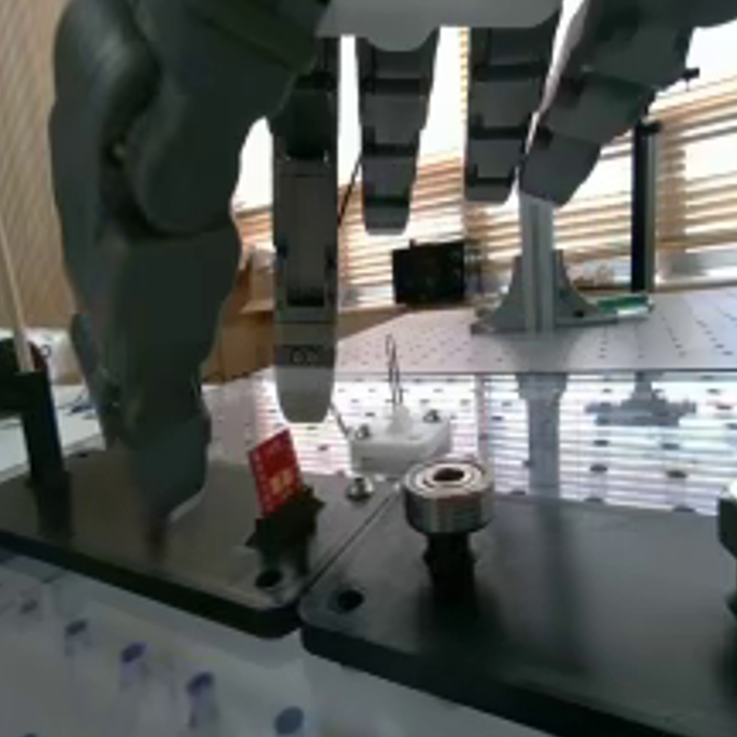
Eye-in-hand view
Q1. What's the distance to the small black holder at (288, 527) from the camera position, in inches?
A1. 5.9

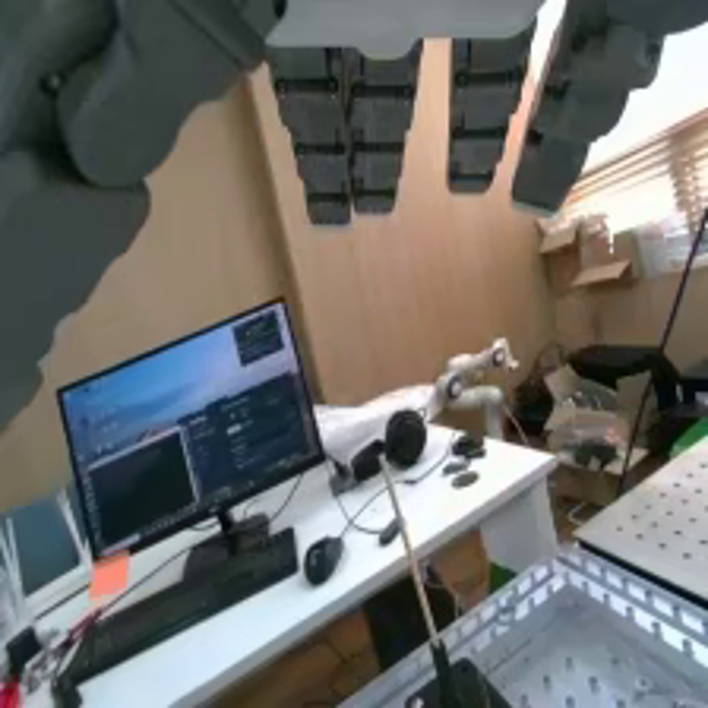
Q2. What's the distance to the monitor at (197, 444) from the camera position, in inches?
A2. 40.2

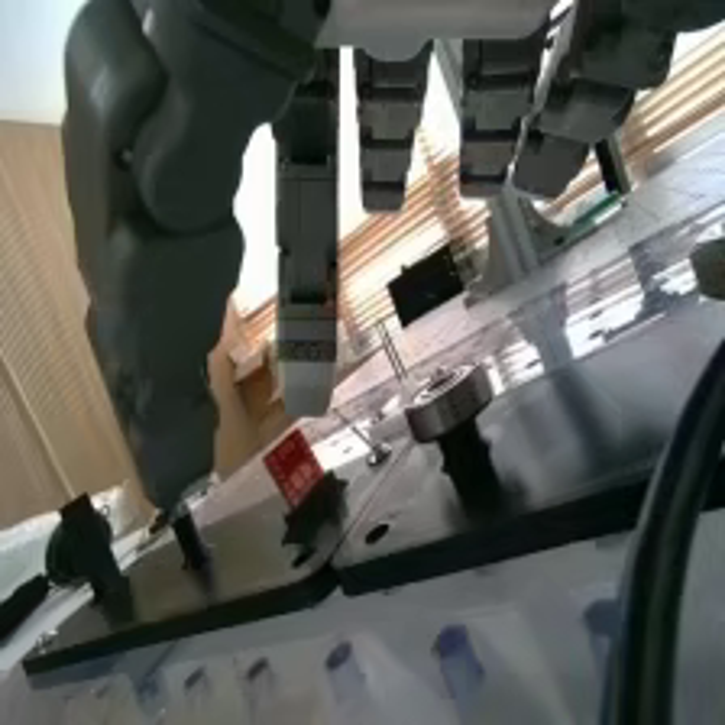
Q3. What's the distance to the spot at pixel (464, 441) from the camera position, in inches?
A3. 4.6

